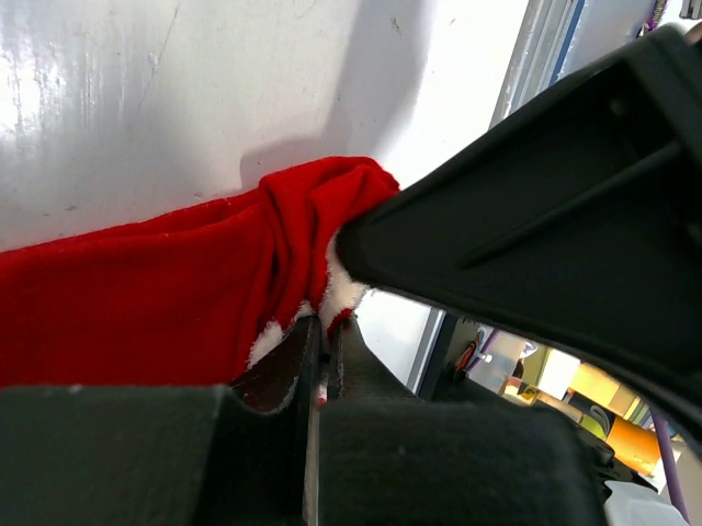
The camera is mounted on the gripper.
Where along the depth axis is the point at column 85, row 151, counting from the camera?
A: 7.9 centimetres
B: 13.2 centimetres
A: 7.9 centimetres
What depth would a depth sensor at the camera report for the point at column 160, row 384?
A: 30.0 centimetres
B: 14.8 centimetres
C: 21.1 centimetres
D: 10.4 centimetres
D: 10.4 centimetres
What's the z-distance of the point at column 546, row 76 from the camera?
A: 89.1 centimetres
B: 49.6 centimetres
C: 27.6 centimetres
D: 160.1 centimetres
C: 27.6 centimetres
What's the depth of the point at column 336, row 381 in this frame?
A: 3.6 centimetres
B: 8.7 centimetres
C: 5.6 centimetres
B: 8.7 centimetres
